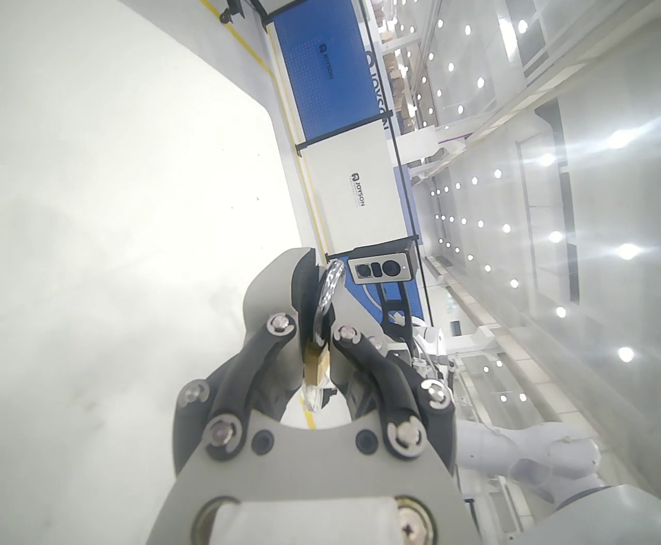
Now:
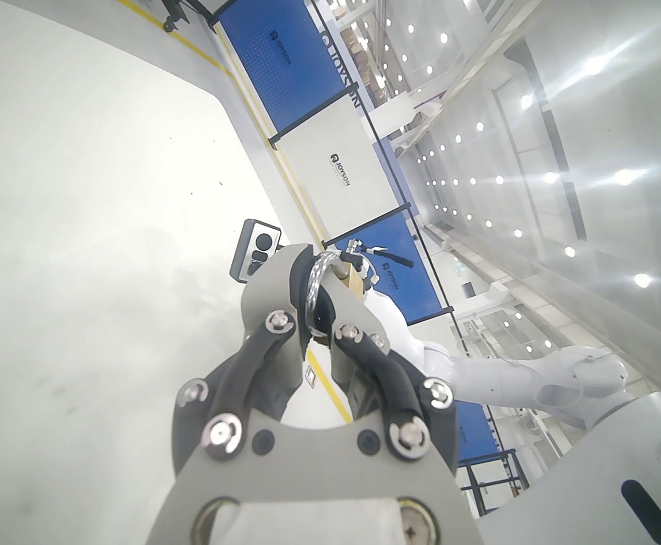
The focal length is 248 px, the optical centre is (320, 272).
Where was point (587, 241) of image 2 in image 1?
[579, 305]
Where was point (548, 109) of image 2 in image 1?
[566, 171]
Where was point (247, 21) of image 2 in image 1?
[298, 27]
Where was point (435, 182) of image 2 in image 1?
[444, 217]
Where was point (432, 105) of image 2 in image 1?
[456, 144]
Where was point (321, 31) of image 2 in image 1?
[367, 50]
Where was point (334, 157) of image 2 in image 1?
[355, 176]
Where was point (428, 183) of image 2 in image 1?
[437, 217]
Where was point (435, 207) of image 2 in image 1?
[439, 241]
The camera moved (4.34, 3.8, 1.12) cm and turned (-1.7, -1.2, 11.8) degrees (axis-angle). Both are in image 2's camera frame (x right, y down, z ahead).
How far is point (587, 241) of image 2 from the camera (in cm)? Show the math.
In image 1: (579, 305)
Lens distortion: too large to triangulate
Depth by eye ~ 338.3 cm
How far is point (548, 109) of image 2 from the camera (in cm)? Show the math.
In image 1: (566, 171)
Lens distortion: too large to triangulate
Depth by eye ~ 302.6 cm
